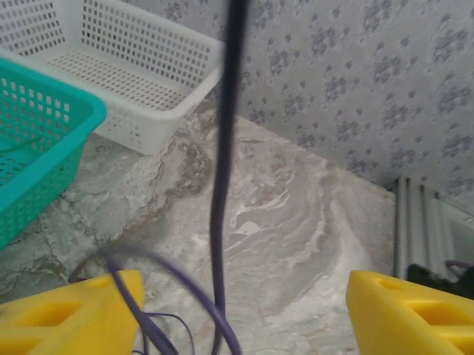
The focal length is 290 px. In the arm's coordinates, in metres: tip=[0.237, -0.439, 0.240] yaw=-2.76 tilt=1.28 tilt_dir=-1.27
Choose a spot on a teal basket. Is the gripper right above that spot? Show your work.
Teal basket: pixel (48, 116)
Spot straight below the gripper: below the picture
Error right in the picture ≈ -0.193 m
Error up in the picture ≈ 0.240 m
Picture right, in the arm's axes = (cos(yaw), sin(yaw)) = (cos(-2.76), sin(-2.76)) = (-0.928, -0.372)
Picture up, in the arm's axes = (-sin(yaw), cos(yaw)) = (0.372, -0.928)
Move = error right × picture right + error up × picture up = -0.193 × (-0.928, -0.372) + 0.240 × (0.372, -0.928) = (0.268, -0.151) m
Goal = tip + move = (0.237, -0.439) + (0.268, -0.151) = (0.505, -0.590) m
Length of the move = √(0.268² + (-0.151)²) = 0.308 m
Lined up (within 0.02 m)? 0.308 ≥ 0.02, so no
